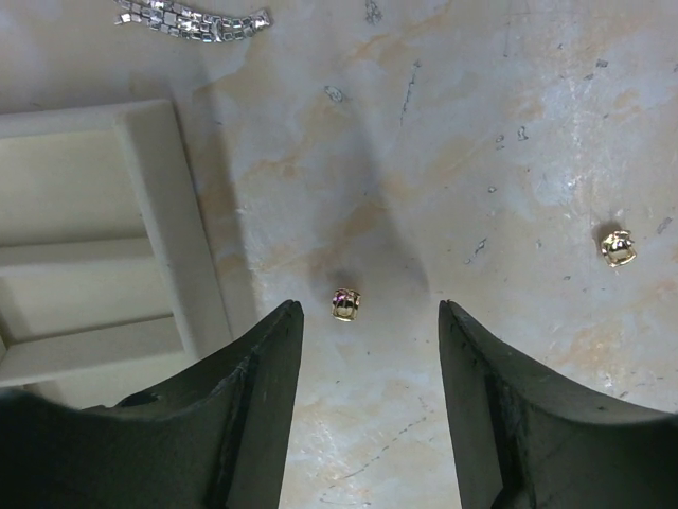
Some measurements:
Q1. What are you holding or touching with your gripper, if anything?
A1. I'm not holding anything; my fingers are open and empty.

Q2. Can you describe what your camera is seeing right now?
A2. My open black gripper fingers are above a pale marbled surface with two tiny shiny gold-coloured pieces, part of a cream compartmented tray on the left and a sparkly silver chain at the top left.

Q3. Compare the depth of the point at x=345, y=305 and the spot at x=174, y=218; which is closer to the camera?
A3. the spot at x=174, y=218

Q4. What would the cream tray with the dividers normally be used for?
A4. Sorting and storing small items

